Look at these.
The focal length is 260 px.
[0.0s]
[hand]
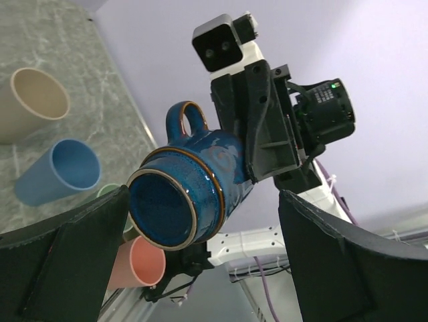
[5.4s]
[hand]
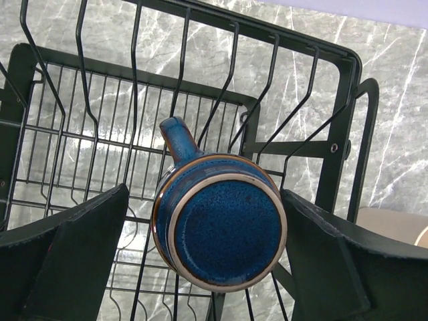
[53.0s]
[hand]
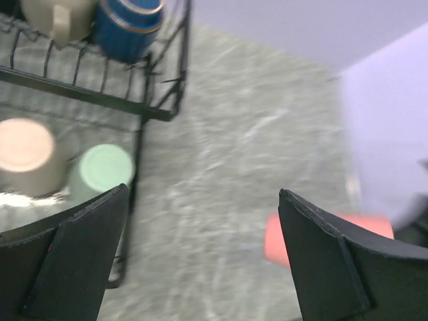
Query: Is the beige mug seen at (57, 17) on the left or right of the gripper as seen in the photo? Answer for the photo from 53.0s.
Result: left
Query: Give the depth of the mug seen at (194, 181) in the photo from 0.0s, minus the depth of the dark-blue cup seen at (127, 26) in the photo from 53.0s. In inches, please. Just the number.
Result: -4.8
